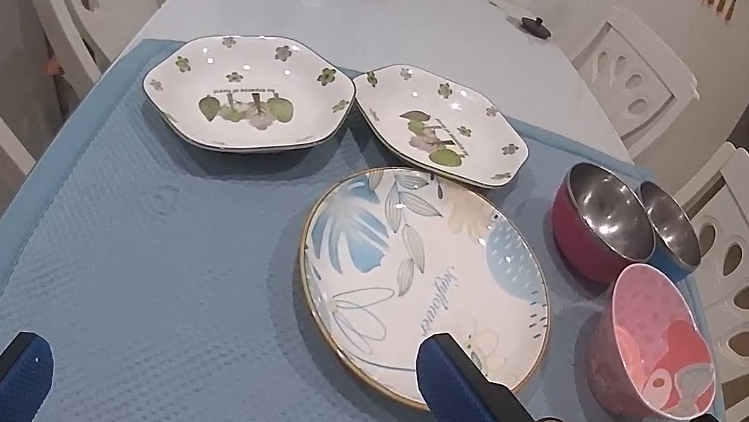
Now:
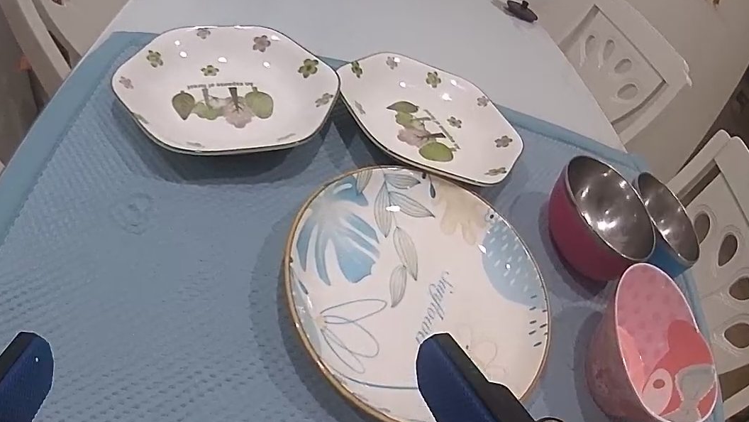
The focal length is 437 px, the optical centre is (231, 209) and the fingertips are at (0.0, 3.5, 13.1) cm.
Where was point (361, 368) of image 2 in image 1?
[369, 349]
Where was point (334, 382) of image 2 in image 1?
[344, 360]
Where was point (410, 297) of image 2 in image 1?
[416, 287]
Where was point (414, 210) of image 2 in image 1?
[423, 209]
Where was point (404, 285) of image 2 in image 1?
[411, 276]
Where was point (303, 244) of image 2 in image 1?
[318, 234]
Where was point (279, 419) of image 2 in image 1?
[290, 393]
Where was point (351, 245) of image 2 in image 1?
[363, 238]
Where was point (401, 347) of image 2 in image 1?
[407, 332]
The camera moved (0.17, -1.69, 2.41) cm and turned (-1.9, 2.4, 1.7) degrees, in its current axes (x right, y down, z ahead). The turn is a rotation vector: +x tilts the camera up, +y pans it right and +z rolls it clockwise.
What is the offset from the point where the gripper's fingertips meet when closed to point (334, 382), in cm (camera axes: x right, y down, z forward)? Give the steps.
Match in image 1: (344, 360)
Lens distortion: too large to triangulate
Depth by eye: about 21.2 cm
Right of the camera: about 5.4 cm
Down from the camera: about 9.0 cm
Offset = (right, down, depth) - fingertips = (5.4, 9.0, 21.2) - (0.0, 3.5, 13.1) = (5.4, 5.5, 8.1) cm
Would the fingertips close on that exact spot? no
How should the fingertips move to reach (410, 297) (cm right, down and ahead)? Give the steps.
Match in image 1: (416, 287)
Lens distortion: noticeable, but triangulation still works here
Without the rotation = (416, 287) rotated by (1.9, -2.4, -1.7) degrees = (396, 266)
Parallax in y = 266 - 297 = -31 px
Pixels from centre = 266 - 209 = 57 px
Depth = (focal length * move down - pixels from centre * move ahead) / parallax = (437 * (-1.69) - 57 * 2.41) / (-31) = (-738.53 - 137.37) / (-31) = -875.9 / (-31) = 28.3 cm
Right of the camera: about 12.5 cm
Down from the camera: about 6.1 cm
Offset = (right, down, depth) - fingertips = (12.5, 6.1, 28.3) - (0.0, 3.5, 13.1) = (12.5, 2.6, 15.2) cm
Would the fingertips close on that exact spot? no
